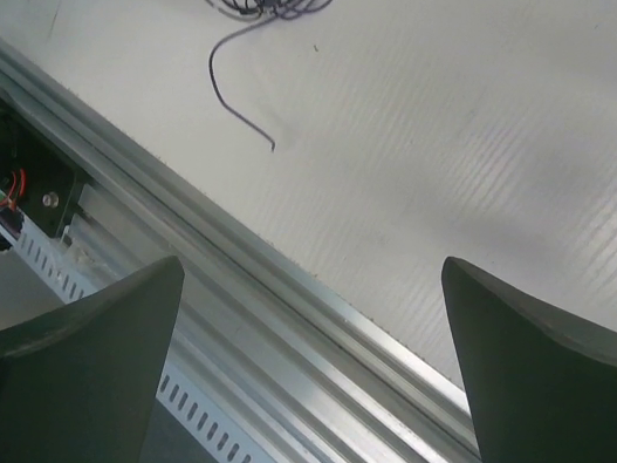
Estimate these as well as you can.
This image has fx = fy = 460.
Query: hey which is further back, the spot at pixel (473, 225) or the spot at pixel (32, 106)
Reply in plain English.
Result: The more distant is the spot at pixel (32, 106).
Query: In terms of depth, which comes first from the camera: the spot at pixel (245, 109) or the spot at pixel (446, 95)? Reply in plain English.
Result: The spot at pixel (446, 95) is nearer the lens.
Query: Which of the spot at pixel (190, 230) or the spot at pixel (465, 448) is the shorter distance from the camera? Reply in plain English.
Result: The spot at pixel (465, 448) is nearer.
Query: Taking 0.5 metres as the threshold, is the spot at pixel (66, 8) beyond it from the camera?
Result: Nope.
